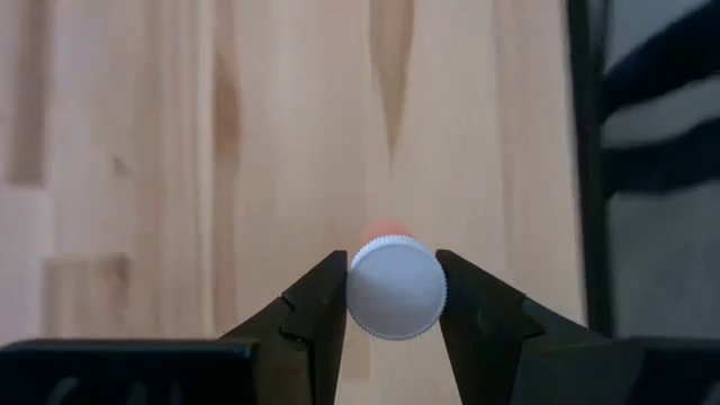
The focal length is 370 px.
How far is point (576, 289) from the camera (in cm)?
23.5
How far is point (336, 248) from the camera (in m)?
0.21
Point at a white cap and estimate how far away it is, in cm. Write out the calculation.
Pixel: (393, 286)
Edge pixels: (375, 336), (416, 240)
Apparent span = √((416 − 375)² + (336 − 240)²) = 104 px
Physical span ≈ 2.7 cm
Distance from the camera = focal length × physical span ÷ apparent span = 370 × 2.7 ÷ 104 = 9.6 cm
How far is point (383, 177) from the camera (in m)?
0.22
